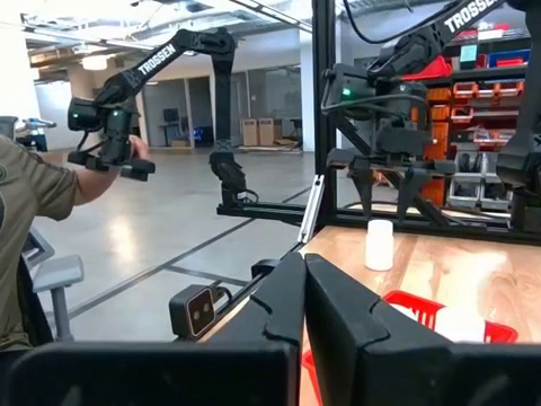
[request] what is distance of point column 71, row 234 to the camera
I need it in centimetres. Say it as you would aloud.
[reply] Three hundred forty-nine centimetres
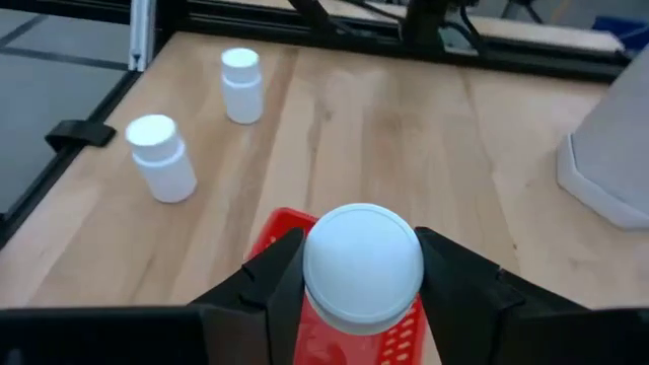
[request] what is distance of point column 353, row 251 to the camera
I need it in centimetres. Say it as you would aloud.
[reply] Ten centimetres
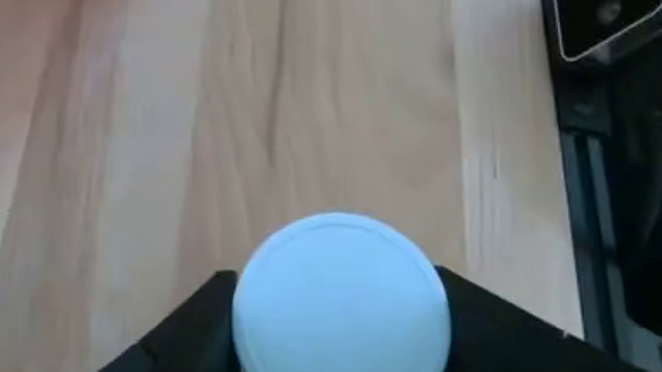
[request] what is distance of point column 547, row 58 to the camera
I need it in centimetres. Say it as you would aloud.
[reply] Twenty-three centimetres
